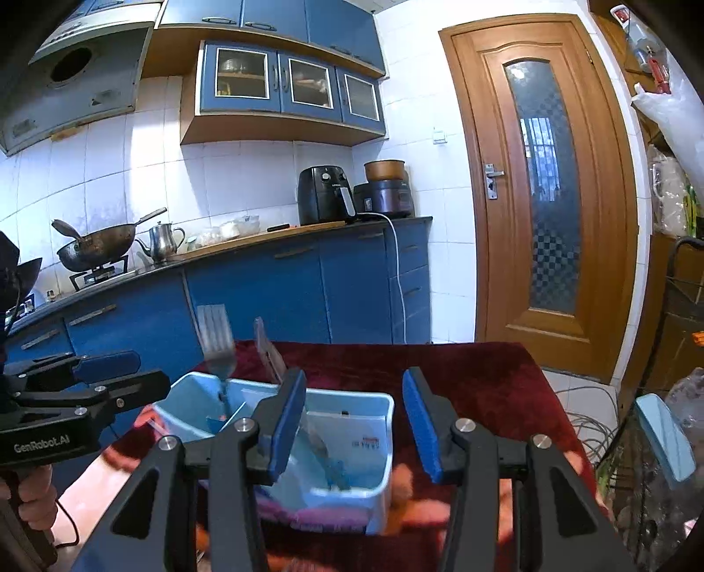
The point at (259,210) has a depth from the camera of 124 cm.
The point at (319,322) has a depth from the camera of 98 cm.
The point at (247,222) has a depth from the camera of 105 cm.
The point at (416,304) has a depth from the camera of 146 cm.
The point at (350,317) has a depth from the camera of 110 cm.
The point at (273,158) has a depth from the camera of 124 cm.
